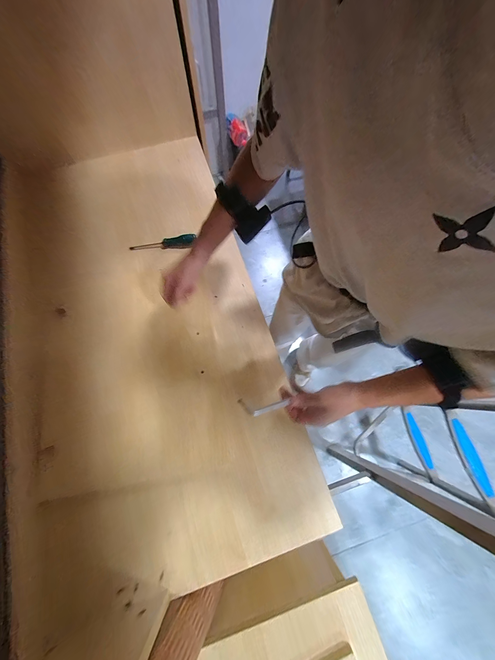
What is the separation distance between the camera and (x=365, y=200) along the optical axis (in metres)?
0.205

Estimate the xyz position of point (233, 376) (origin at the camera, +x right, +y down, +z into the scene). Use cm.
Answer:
(-3.4, 11.0, 55.7)

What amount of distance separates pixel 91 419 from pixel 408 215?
649mm

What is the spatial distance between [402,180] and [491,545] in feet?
2.001

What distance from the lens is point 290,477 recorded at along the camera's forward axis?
503 millimetres

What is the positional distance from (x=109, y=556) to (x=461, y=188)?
0.745 meters

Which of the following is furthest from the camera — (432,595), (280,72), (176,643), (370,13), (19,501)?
(432,595)

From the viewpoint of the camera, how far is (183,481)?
0.494m

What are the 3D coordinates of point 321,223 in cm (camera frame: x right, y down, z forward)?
(9.8, -14.2, 31.2)

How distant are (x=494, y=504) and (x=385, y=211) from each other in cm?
94.9

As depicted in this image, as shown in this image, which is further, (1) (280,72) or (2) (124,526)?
(2) (124,526)

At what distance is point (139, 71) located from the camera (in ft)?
2.098

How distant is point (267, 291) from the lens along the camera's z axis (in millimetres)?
1410

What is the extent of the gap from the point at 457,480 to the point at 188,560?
4.001 ft

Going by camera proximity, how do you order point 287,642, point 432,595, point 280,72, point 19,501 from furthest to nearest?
point 432,595, point 19,501, point 287,642, point 280,72

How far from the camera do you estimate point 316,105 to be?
205mm

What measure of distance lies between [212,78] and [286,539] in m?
1.680

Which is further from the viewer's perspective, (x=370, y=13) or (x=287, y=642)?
(x=287, y=642)

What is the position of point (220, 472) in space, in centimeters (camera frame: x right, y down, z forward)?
(-5.6, 29.9, 49.2)

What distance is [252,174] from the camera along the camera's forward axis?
15.70 inches

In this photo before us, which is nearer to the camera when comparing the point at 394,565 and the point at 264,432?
the point at 264,432

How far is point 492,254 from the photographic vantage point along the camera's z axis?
0.163 m

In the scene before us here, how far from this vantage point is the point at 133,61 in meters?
0.601
